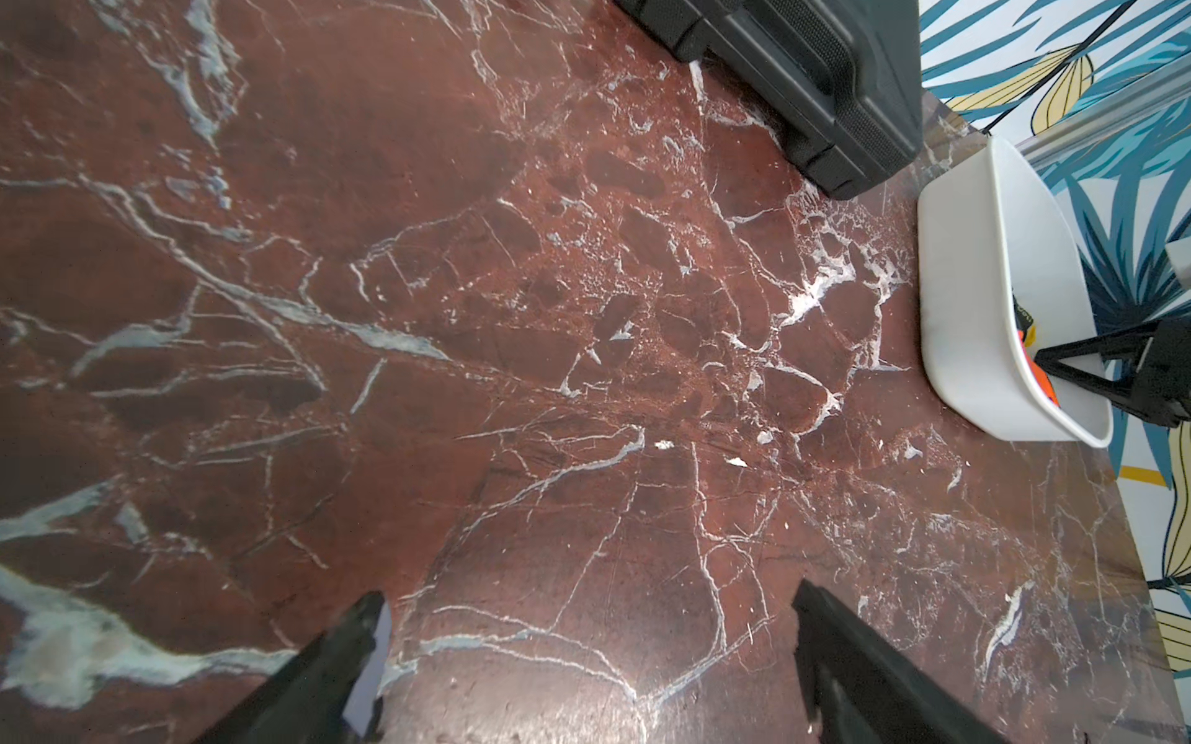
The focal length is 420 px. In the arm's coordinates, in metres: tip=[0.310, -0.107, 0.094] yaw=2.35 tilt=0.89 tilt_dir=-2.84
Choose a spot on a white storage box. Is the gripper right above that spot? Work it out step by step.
White storage box: pixel (999, 249)
Where the gripper would land: (496, 565)
Gap right in the image: about 0.347 m
Gap up in the image: about 0.189 m
Image right, in the arm's axes = (cos(yaw), sin(yaw)) = (cos(2.35), sin(2.35)) = (-0.703, 0.711)
Image up, in the arm's axes = (-sin(yaw), cos(yaw)) = (-0.711, -0.703)
Move = gap right * image right + gap up * image up = 0.347 * (-0.703, 0.711) + 0.189 * (-0.711, -0.703) = (-0.378, 0.114) m
New position = tip + move = (0.310, -0.107) + (-0.378, 0.114) = (-0.068, 0.007) m
Length of the move = sqrt((-0.378)^2 + 0.114^2) = 0.395 m
Lined up (within 0.02 m)? 0.395 >= 0.02, so no
